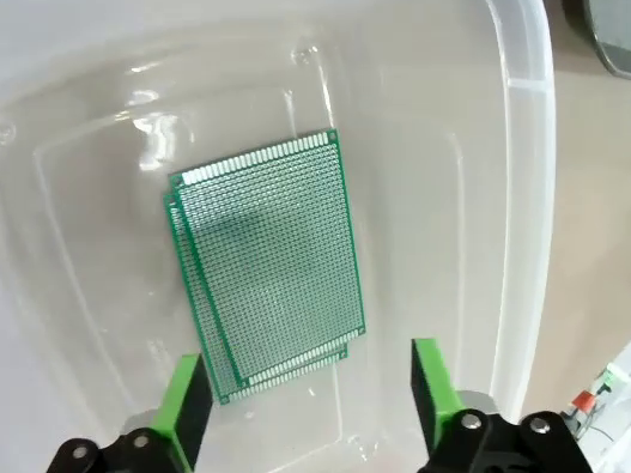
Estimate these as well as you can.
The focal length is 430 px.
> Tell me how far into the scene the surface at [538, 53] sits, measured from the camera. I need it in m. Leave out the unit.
0.114
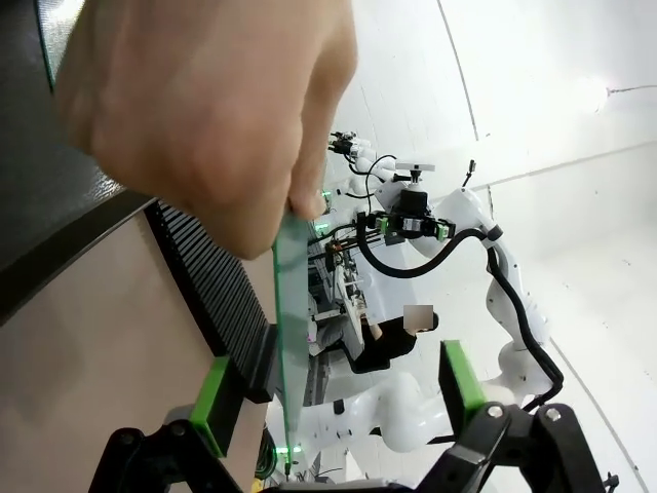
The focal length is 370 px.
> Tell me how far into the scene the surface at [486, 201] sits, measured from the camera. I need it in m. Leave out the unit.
4.173
